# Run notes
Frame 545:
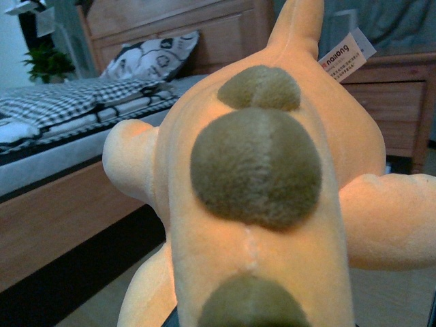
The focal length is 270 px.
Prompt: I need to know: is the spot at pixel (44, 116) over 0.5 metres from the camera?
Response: Yes

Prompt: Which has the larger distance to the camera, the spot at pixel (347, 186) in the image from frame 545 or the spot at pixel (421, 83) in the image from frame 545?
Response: spot at pixel (421, 83) in the image from frame 545

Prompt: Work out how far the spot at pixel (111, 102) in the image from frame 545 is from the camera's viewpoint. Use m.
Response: 0.790

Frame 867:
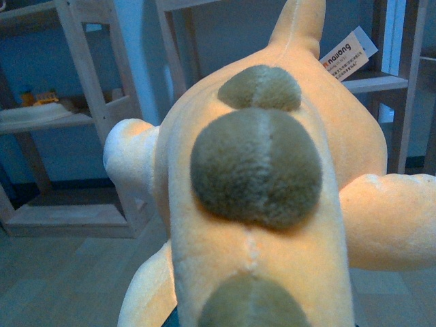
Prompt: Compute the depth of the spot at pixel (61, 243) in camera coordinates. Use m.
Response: 1.056

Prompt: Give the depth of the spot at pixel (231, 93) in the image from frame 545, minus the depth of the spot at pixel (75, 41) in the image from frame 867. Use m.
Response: -0.688

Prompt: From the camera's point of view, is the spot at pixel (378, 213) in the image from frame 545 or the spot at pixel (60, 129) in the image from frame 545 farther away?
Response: spot at pixel (60, 129) in the image from frame 545

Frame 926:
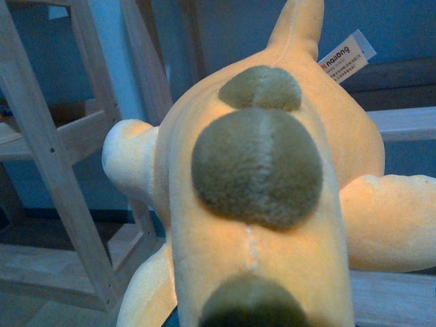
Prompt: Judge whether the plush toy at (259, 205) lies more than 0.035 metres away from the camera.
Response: Yes

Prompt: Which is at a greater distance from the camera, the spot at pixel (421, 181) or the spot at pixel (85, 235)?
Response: spot at pixel (85, 235)

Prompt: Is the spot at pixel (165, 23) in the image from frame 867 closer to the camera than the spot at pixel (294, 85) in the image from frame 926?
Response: No

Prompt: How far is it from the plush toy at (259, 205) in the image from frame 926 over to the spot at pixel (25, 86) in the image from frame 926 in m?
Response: 0.576

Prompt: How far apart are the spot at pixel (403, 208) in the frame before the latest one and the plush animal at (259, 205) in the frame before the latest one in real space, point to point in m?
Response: 0.080

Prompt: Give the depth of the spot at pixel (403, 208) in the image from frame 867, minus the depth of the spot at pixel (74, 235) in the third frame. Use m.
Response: -0.487

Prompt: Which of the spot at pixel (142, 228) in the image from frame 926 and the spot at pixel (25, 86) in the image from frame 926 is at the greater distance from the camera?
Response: spot at pixel (142, 228) in the image from frame 926

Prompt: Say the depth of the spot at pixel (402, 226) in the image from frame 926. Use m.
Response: 0.104

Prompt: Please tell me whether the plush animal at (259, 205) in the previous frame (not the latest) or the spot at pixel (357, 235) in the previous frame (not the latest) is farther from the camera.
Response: spot at pixel (357, 235) in the previous frame (not the latest)

